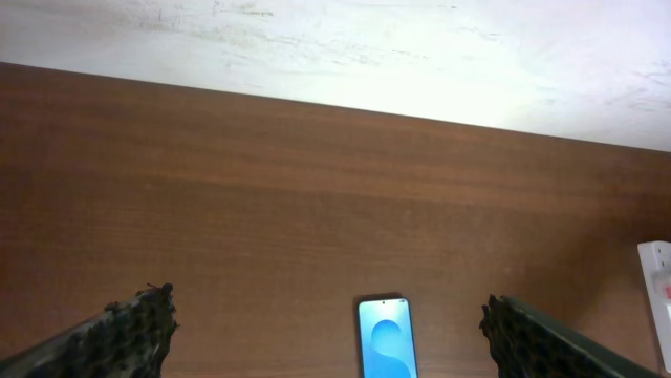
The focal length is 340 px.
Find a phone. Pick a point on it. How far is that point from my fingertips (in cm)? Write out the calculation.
Where the fingertips would meet: pixel (332, 310), depth ≈ 9.5 cm
Phone: pixel (385, 324), depth ≈ 46.8 cm
Forward = object depth - fingertip depth = 46.8 - 9.5 = 37.3 cm
Right of the fingertips ≈ 6.8 cm
Down from the fingertips ≈ 15.2 cm
Straight-line distance = sqrt(forward^2 + right^2 + down^2) = sqrt(37.3^2 + 6.8^2 + 15.2^2) = 40.8 cm
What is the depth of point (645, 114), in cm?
55.8
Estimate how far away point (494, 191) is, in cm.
58.0
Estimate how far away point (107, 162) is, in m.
0.47
